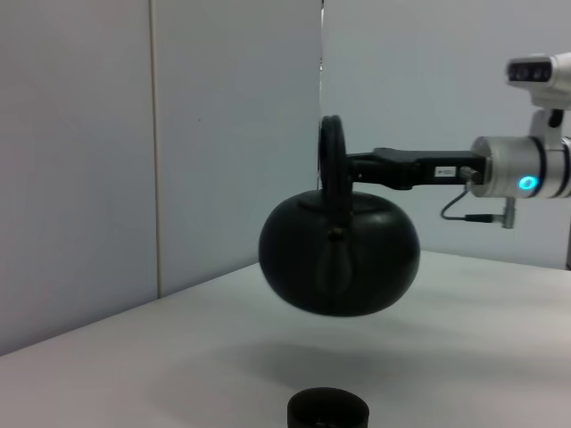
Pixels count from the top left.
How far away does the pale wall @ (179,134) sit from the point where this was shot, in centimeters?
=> about 64.7 cm
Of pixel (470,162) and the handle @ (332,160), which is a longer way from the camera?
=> pixel (470,162)
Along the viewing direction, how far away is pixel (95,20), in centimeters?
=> about 52.9 cm
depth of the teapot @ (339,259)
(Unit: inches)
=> about 14.3 in
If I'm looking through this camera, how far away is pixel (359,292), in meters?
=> about 0.367 m
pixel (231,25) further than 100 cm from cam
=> no
